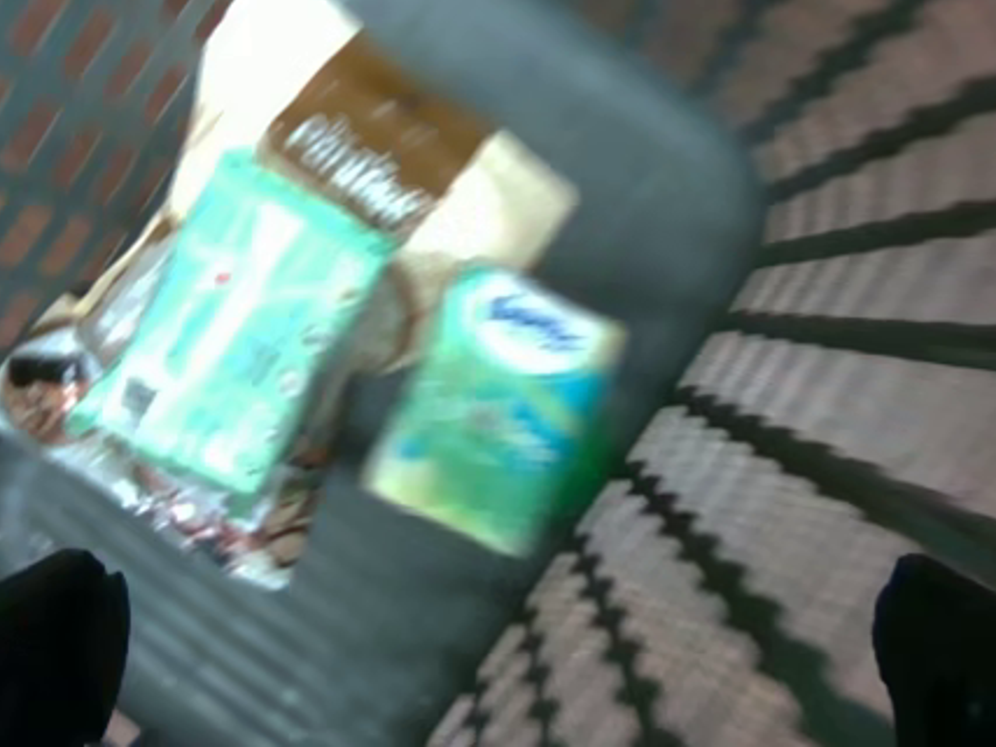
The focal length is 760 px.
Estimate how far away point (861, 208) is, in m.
0.234
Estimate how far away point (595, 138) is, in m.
0.331
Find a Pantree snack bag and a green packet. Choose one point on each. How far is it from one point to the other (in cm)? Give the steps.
Pantree snack bag: pixel (306, 101), depth ~ 29.4 cm
Green packet: pixel (276, 264), depth ~ 28.5 cm
Difference across the image ~ 6.5 cm
Depth difference = 29.4 - 28.5 = 0.9 cm
Straight-line distance = sqrt(difference across the image**2 + depth difference**2) = sqrt(6.5**2 + 0.9**2) = 6.6 cm
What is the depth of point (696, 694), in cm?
16.6
